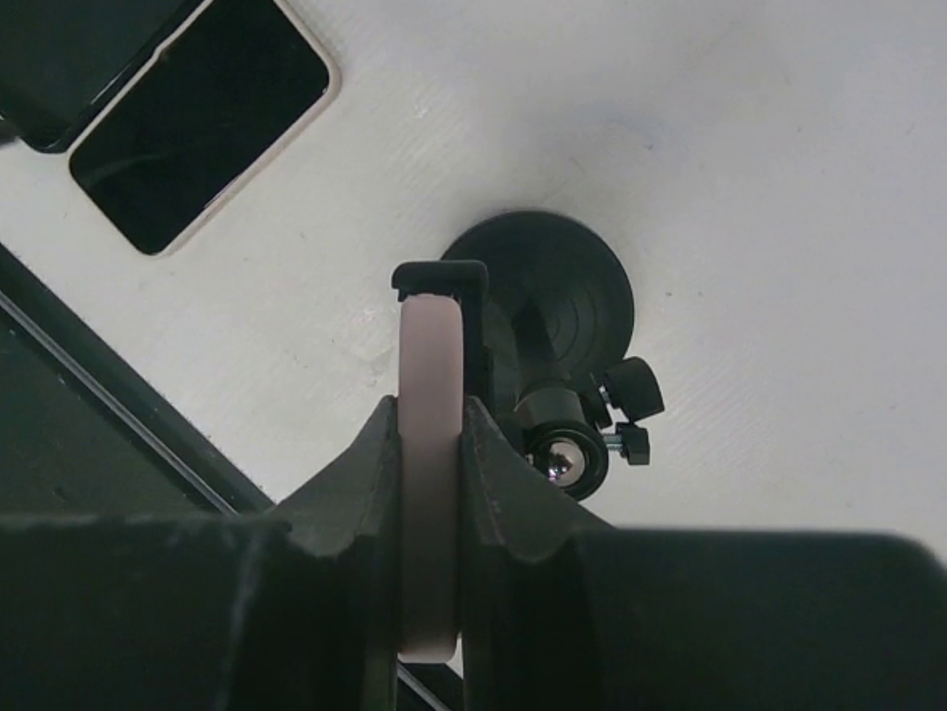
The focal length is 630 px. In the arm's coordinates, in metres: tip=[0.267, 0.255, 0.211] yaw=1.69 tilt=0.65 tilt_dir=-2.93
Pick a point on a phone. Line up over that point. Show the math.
Phone: at (241, 75)
Going straight down, the gripper lands at: (432, 409)
Offset right in the image ≈ -0.111 m
Offset up in the image ≈ 0.107 m
Image right, in the arm's axes = (cos(yaw), sin(yaw)) = (cos(1.69), sin(1.69)) = (-0.119, 0.993)
Image up, in the arm's axes = (-sin(yaw), cos(yaw)) = (-0.993, -0.119)
Move = offset right × image right + offset up × image up = -0.111 × (-0.119, 0.993) + 0.107 × (-0.993, -0.119) = (-0.093, -0.123) m
Target = tip + move = (0.267, 0.255) + (-0.093, -0.123) = (0.174, 0.132) m
Distance to move = √((-0.093)² + (-0.123)²) = 0.154 m
Lined up to begin with (within 0.02 m)? 0.154 ≥ 0.02, so no
